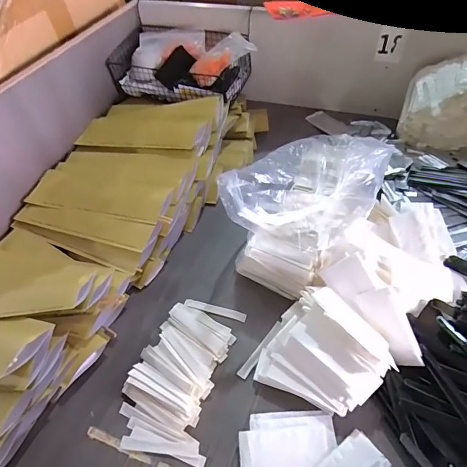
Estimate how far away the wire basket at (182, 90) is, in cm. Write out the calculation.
Edges: (106, 61), (251, 70)
Physical size ≈ 31.4 cm
Apparent size = √((251 − 106)² + (70 − 61)²) = 145 px
Focal length ≈ 370 px
Depth = focal length × physical size ÷ apparent size = 370 × 31.4 ÷ 145 = 80.1 cm
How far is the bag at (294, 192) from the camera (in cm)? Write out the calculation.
Edges: (217, 181), (382, 181)
Physical size ≈ 23.4 cm
Apparent size = 382 − 217 = 165 px
Depth = focal length × physical size ÷ apparent size = 370 × 23.4 ÷ 165 = 52.5 cm
